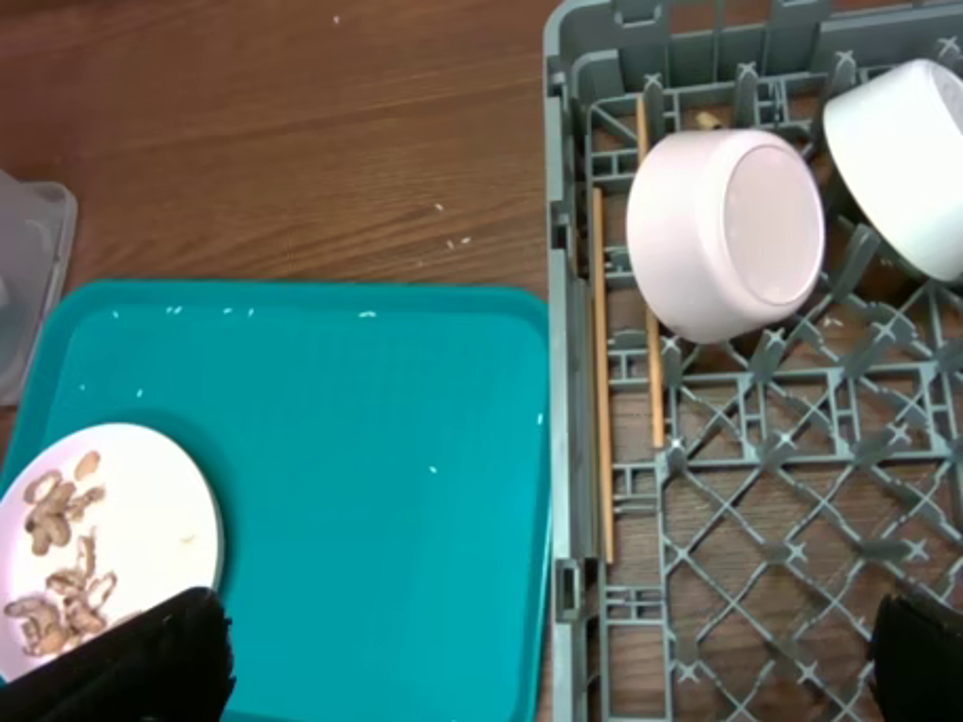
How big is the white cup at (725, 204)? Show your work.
Real size: about 10.4 cm
Edge pixels: (725, 131), (725, 338)
Apparent size = 338 - 131 = 207 px
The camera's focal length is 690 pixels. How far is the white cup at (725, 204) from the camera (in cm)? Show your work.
Depth = focal length * real size / apparent size = 690 * 10.4 / 207 = 34.7 cm
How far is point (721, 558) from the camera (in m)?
0.399
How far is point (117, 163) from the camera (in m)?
0.577
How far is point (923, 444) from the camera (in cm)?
39.0
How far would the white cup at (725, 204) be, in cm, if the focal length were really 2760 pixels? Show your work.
Depth = focal length * real size / apparent size = 2760 * 10.4 / 207 = 138.7 cm
